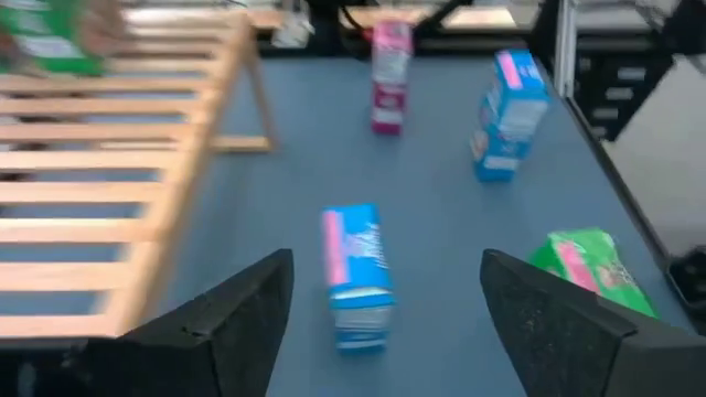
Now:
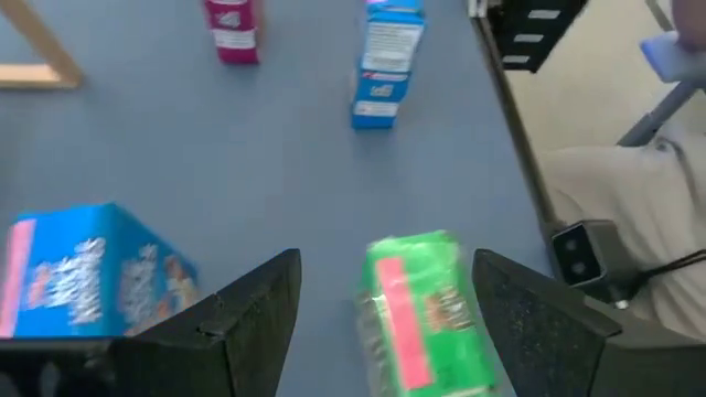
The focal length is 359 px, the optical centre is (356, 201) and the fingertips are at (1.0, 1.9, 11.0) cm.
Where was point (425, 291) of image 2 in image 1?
[598, 263]
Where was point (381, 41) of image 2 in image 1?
[516, 111]
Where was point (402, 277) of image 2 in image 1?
[576, 254]
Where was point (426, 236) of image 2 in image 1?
[581, 230]
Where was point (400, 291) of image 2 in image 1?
[579, 265]
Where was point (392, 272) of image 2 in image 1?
[568, 251]
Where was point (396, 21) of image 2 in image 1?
[528, 98]
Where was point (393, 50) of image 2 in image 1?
[524, 118]
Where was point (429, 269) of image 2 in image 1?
[596, 249]
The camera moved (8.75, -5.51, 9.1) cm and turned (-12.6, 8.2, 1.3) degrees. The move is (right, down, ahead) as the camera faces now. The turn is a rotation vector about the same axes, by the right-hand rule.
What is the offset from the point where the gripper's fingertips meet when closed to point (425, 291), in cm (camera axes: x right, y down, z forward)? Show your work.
Match in image 1: (598, 263)
Lens distortion: small
Corrected for the turn = (598, 263) rotated by (12.6, -8.2, -1.3) degrees = (528, 177)
Shift in y = 177 − 291 = -114 px
Pixels from centre = 177 − 201 = -24 px
Depth = (focal length × move down − pixels from centre × move ahead) / shift = (359 × (-5.51) − (-24) × 9.1) / (-114) = (-1978.09 − (-218.4)) / (-114) = -1759.69 / (-114) = 15.4 cm
Right of the camera = (x − centre x) × depth / focal length = (425 − 356) × 15.4 / 359 = 3.0 cm
Down from the camera = (y − centre y) × depth / focal length = (291 − 201) × 15.4 / 359 = 3.9 cm
From the fingertips = (right, down, depth) − fingertips = (3.0, 3.9, 15.4) − (1.0, 1.9, 11.0) = (2.0, 2.0, 4.4) cm
Between the fingers? no
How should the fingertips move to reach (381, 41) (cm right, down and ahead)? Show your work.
Match in image 1: (516, 111)
Lens distortion: small
Corrected for the turn = (516, 111) rotated by (12.6, -8.2, -1.3) degrees = (465, 25)
Shift in x = 465 − 381 = 84 px
Pixels from centre = 465 − 356 = 109 px
Depth = (focal length × move right − pixels from centre × move ahead) / shift = (359 × 8.75 − 109 × 9.1) / 84 = (3141.25 − 991.9) / 84 = 2149.35 / 84 = 25.6 cm
Right of the camera = (x − centre x) × depth / focal length = (381 − 356) × 25.6 / 359 = 1.8 cm
Down from the camera = (y − centre y) × depth / focal length = (41 − 201) × 25.6 / 359 = -11.4 cm
From the fingertips = (right, down, depth) − fingertips = (1.8, -11.4, 25.6) − (1.0, 1.9, 11.0) = (0.8, -13.3, 14.6) cm
Between the fingers? no
